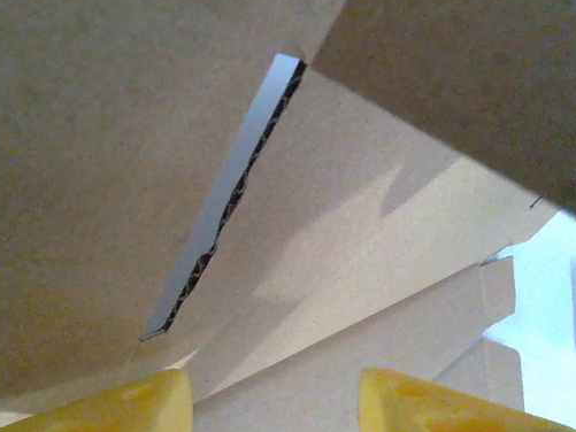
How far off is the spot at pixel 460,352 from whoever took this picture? 282 millimetres
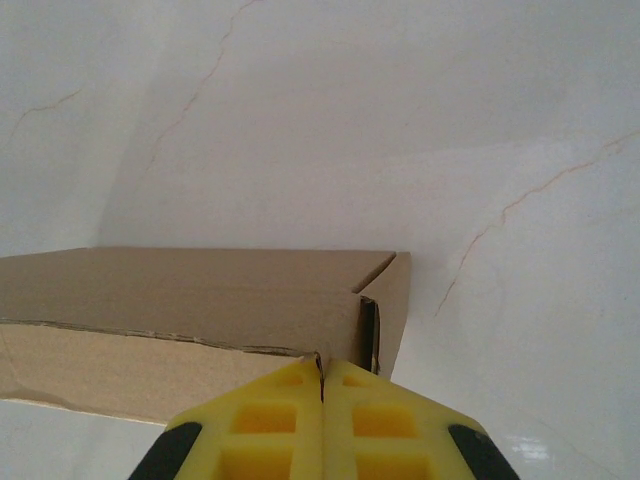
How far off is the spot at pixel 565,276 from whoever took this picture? 256 millimetres
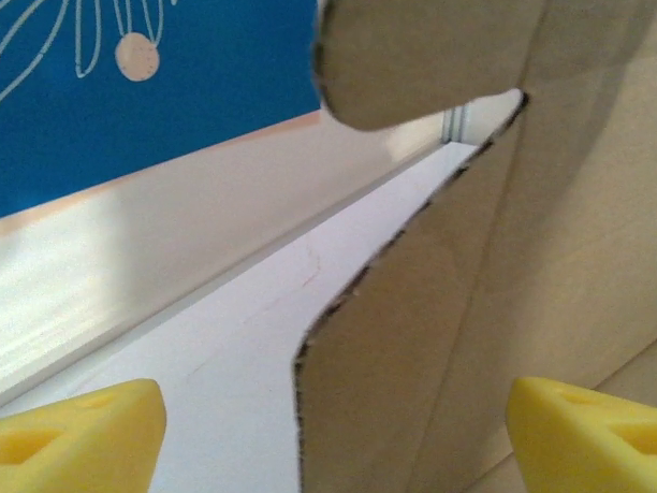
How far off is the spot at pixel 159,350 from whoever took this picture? 356 millimetres
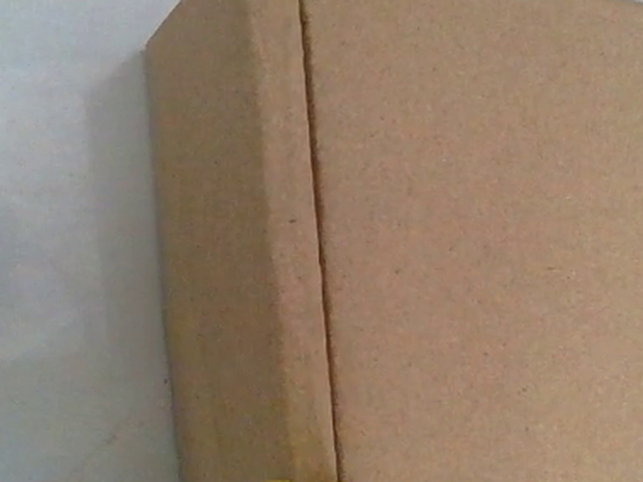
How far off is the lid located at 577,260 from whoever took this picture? 117 millimetres
